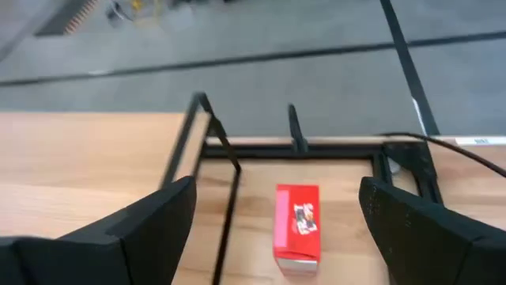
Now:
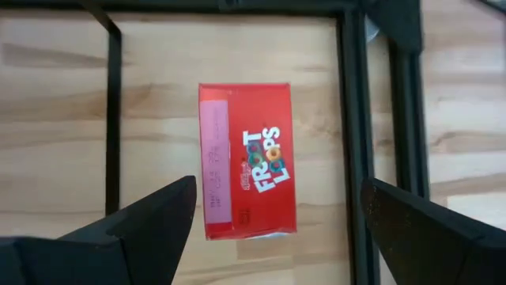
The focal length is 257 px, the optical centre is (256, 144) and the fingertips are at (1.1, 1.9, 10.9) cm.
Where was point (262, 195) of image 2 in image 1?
[302, 236]
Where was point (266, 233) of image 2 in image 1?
[305, 259]
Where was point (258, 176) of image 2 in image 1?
[301, 226]
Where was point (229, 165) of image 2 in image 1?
[287, 219]
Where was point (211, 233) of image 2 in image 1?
[275, 252]
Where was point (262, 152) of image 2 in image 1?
[303, 215]
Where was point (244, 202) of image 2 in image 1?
[293, 238]
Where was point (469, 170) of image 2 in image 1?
out of view
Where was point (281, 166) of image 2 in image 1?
[312, 223]
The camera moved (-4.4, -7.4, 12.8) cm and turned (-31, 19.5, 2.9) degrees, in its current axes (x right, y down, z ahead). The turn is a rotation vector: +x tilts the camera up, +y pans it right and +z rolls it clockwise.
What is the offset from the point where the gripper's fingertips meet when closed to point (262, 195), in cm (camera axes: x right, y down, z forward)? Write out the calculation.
Same point in image 1: (302, 236)
Lens distortion: small
Corrected for the turn = (302, 236) rotated by (31, -19.5, -2.9) degrees = (212, 91)
Disparity in y = 91 − 195 = -104 px
Pixels from centre = 91 − 144 = -53 px
Depth = (focal length × move down − pixels from centre × move ahead) / disparity = (257 × (-7.4) − (-53) × 12.8) / (-104) = (-1901.8 − (-678.4)) / (-104) = -1223.4 / (-104) = 11.8 cm
Right of the camera = (x − centre x) × depth / focal length = (262 − 256) × 11.8 / 257 = 0.3 cm
Down from the camera = (y − centre y) × depth / focal length = (195 − 144) × 11.8 / 257 = 2.3 cm
From the fingertips = (right, down, depth) − fingertips = (0.3, 2.3, 11.8) − (1.1, 1.9, 10.9) = (-0.8, 0.4, 0.9) cm
Is that point where the fingertips would close? maybe
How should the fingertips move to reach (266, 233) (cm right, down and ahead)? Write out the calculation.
Same point in image 1: (305, 259)
Lens distortion: small
Corrected for the turn = (305, 259) rotated by (31, -19.5, -2.9) degrees = (216, 111)
Disparity in y = 111 − 233 = -122 px
Pixels from centre = 111 − 144 = -33 px
Depth = (focal length × move down − pixels from centre × move ahead) / disparity = (257 × (-7.4) − (-33) × 12.8) / (-122) = (-1901.8 − (-422.4)) / (-122) = -1479.4 / (-122) = 12.1 cm
Right of the camera = (x − centre x) × depth / focal length = (266 − 256) × 12.1 / 257 = 0.5 cm
Down from the camera = (y − centre y) × depth / focal length = (233 − 144) × 12.1 / 257 = 4.2 cm
From the fingertips = (right, down, depth) − fingertips = (0.5, 4.2, 12.1) − (1.1, 1.9, 10.9) = (-0.6, 2.3, 1.2) cm
Is that point where the fingertips would close? no
